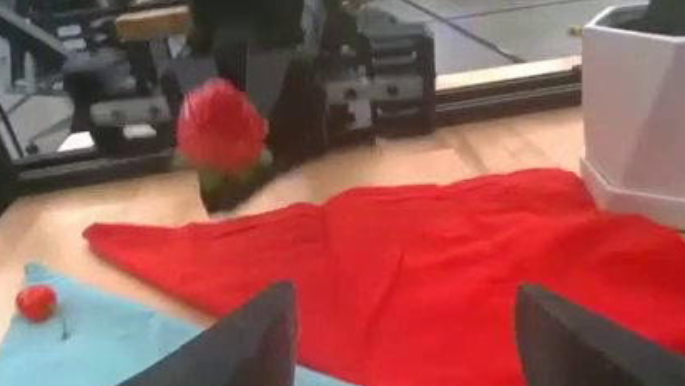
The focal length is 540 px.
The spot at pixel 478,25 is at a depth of 440.4 cm.
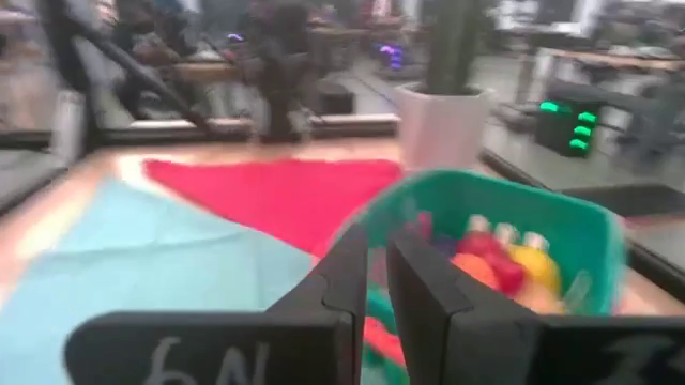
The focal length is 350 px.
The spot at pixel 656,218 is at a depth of 213.6 cm.
